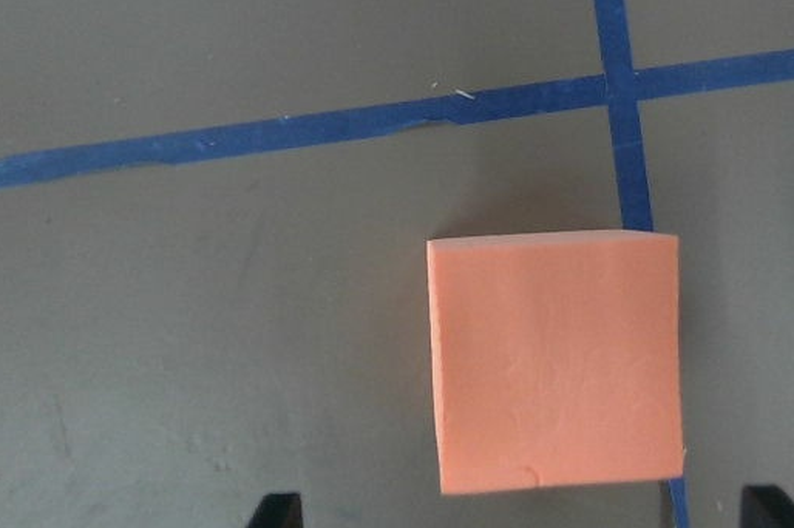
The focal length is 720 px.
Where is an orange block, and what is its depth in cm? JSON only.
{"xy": [555, 323], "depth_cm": 17.2}
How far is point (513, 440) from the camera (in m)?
0.174
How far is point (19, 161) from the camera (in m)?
0.222
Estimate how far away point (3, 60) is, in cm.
22.1
